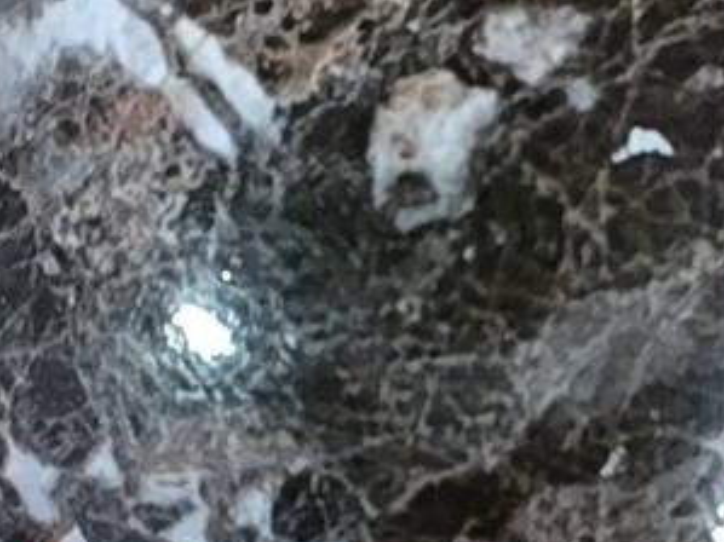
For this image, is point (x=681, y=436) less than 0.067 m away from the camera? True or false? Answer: false
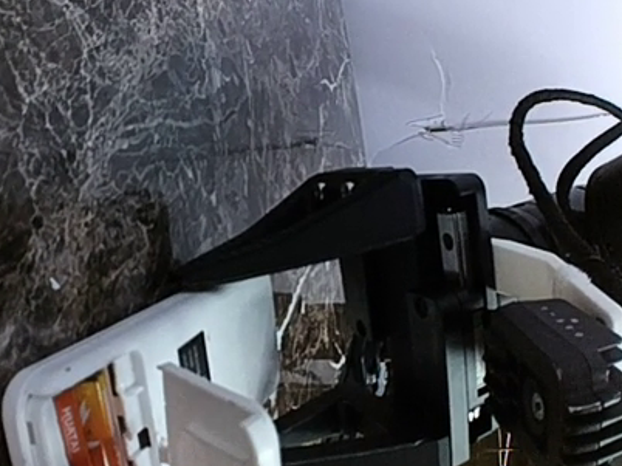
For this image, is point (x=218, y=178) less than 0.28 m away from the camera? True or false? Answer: true
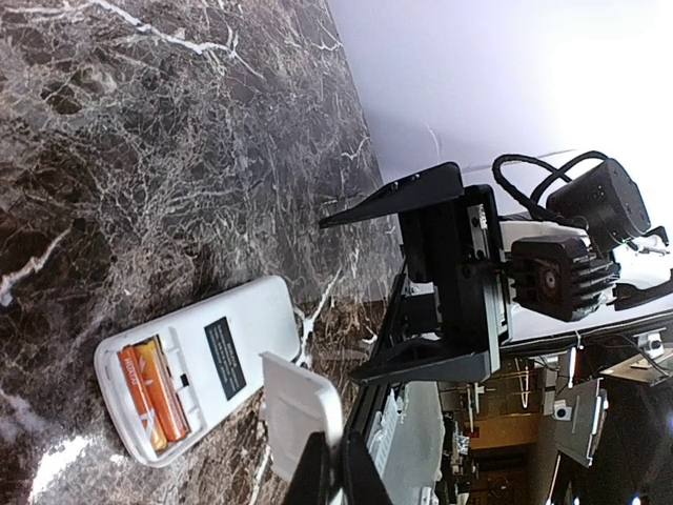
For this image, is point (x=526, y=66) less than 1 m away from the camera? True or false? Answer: true
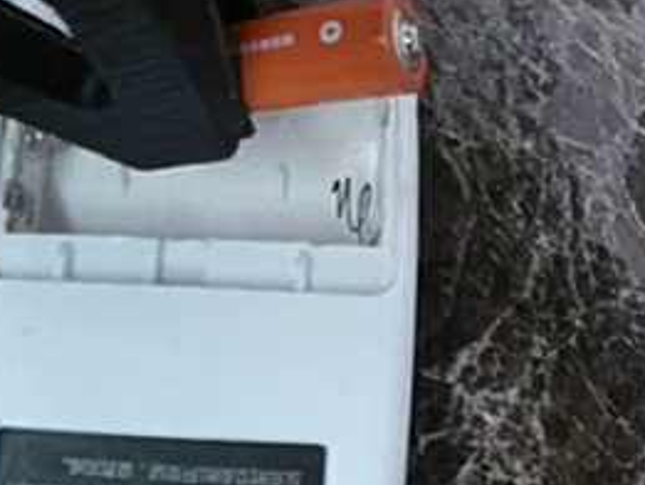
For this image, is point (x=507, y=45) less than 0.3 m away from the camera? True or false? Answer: true
